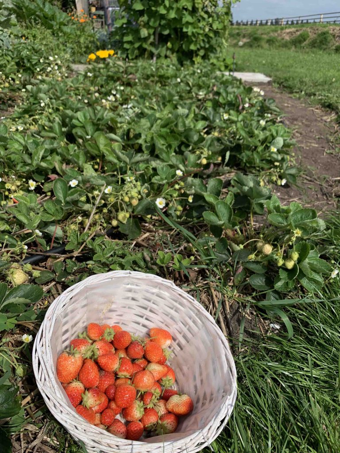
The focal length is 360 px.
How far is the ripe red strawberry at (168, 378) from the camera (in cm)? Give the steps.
Edges: (173, 371), (163, 387)
Physical size ≈ 2.8 cm
Apparent size = √((173 - 163)² + (387 - 371)²) = 19 px
Distance = focal length × physical size / apparent size = 360 × 2.8 / 19 = 53.1 cm
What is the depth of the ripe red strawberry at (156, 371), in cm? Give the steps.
Edges: (149, 363), (161, 378)
Physical size ≈ 2.8 cm
Apparent size = √((161 - 149)² + (378 - 363)²) = 19 px
Distance = focal length × physical size / apparent size = 360 × 2.8 / 19 = 53.1 cm
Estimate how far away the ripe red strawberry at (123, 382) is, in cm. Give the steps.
Edges: (114, 383), (130, 380)
Physical size ≈ 2.2 cm
Apparent size = √((130 - 114)² + (383 - 380)²) = 16 px
Distance = focal length × physical size / apparent size = 360 × 2.2 / 16 = 49.5 cm
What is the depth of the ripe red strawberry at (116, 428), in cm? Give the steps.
Edges: (108, 426), (125, 438)
Physical size ≈ 2.5 cm
Apparent size = √((125 - 108)² + (438 - 426)²) = 21 px
Distance = focal length × physical size / apparent size = 360 × 2.5 / 21 = 42.9 cm
